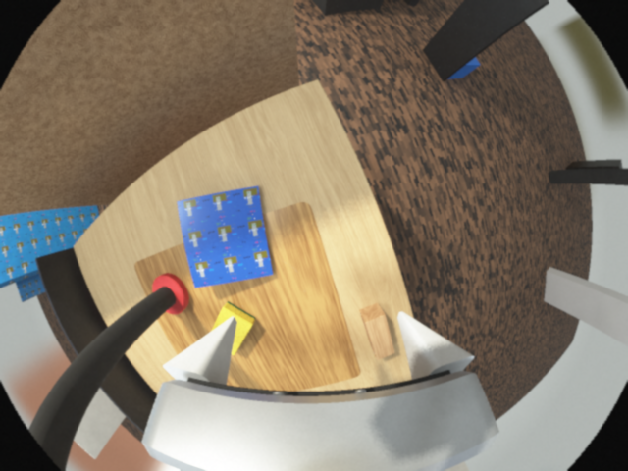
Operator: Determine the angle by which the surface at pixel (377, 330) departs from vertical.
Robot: 90 deg.
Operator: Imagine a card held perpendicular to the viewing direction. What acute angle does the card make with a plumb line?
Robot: 81 deg.
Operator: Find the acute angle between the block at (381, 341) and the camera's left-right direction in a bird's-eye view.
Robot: 70 deg.
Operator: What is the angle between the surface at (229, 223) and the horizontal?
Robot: 13 deg.
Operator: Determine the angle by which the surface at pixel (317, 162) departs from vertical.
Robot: 90 deg.
